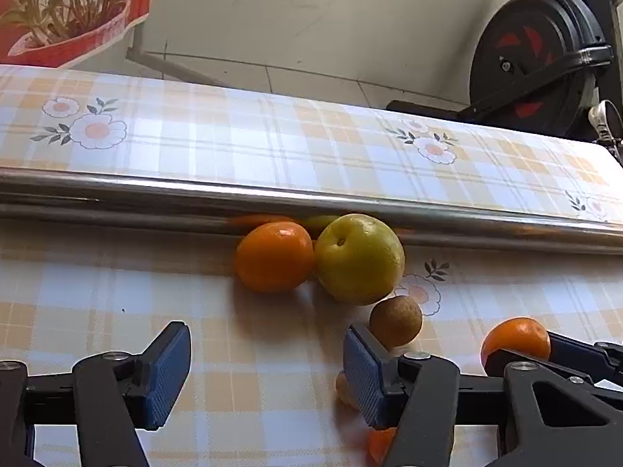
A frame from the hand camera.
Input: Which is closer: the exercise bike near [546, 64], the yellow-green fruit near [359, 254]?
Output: yellow-green fruit
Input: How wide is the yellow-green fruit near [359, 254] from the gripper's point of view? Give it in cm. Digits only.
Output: 4.5
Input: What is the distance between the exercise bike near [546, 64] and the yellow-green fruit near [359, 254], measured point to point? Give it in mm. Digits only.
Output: 1100
